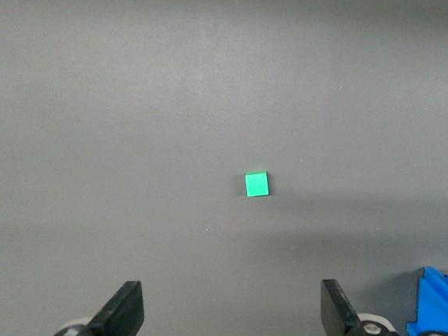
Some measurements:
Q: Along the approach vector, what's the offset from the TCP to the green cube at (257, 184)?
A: Something like 350 millimeters.
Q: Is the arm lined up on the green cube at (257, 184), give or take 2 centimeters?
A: no
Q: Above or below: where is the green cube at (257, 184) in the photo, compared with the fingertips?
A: The green cube at (257, 184) appears above the fingertips in the photo.
